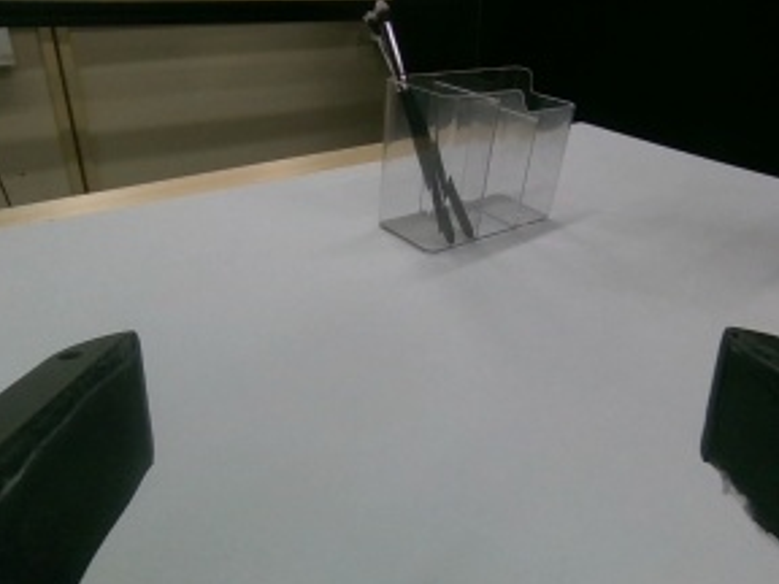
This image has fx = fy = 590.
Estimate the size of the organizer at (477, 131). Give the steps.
True size ≈ 11.6 cm
Edges: (476, 71), (476, 236)
Size in the image = 236 − 71 = 165 px
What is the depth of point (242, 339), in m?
0.292
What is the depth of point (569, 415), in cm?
25.8
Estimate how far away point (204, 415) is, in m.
0.245
